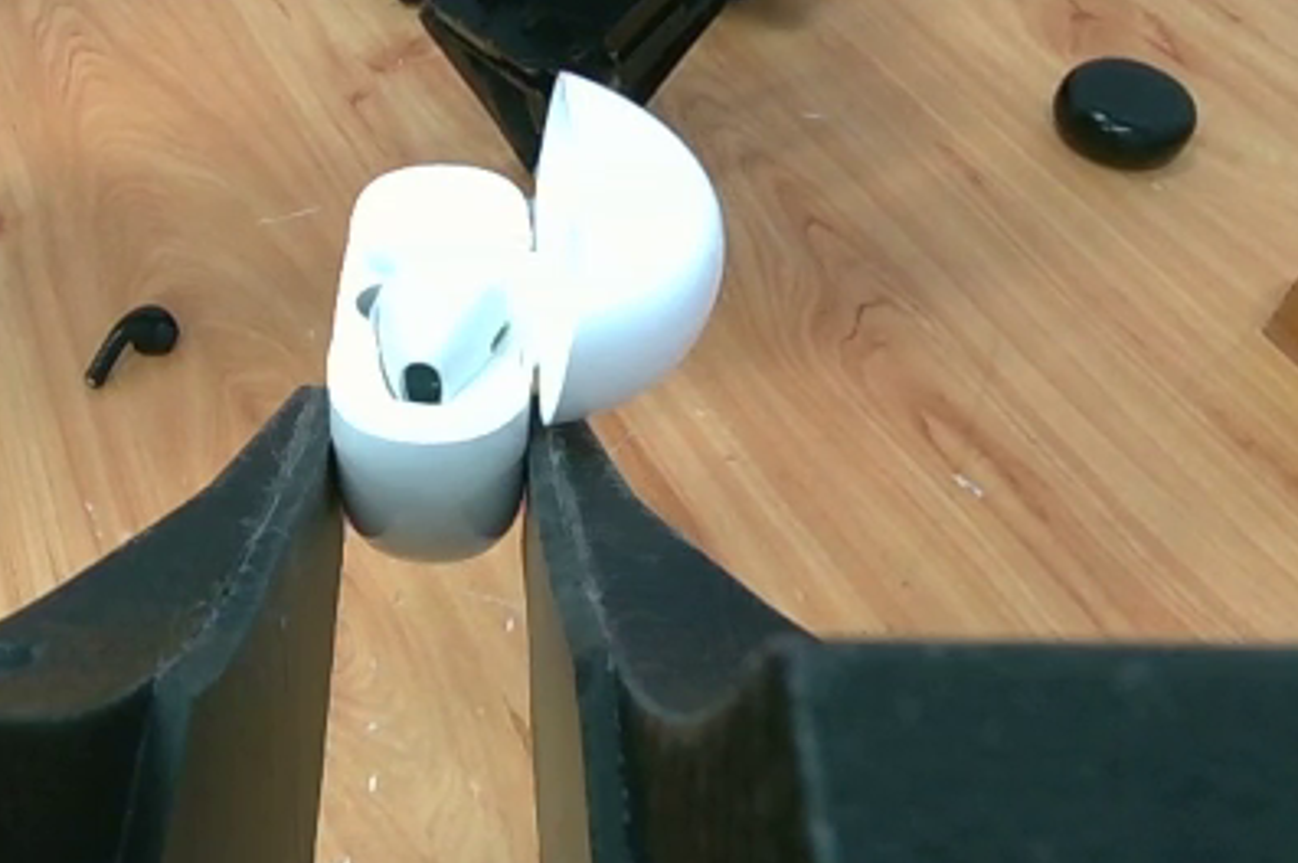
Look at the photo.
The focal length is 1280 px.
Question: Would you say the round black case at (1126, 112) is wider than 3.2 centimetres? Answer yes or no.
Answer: Yes

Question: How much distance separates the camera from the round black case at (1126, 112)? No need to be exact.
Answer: 0.46 metres

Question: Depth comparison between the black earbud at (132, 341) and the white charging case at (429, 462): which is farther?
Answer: The black earbud

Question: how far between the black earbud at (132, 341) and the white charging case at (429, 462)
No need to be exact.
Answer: 0.30 metres

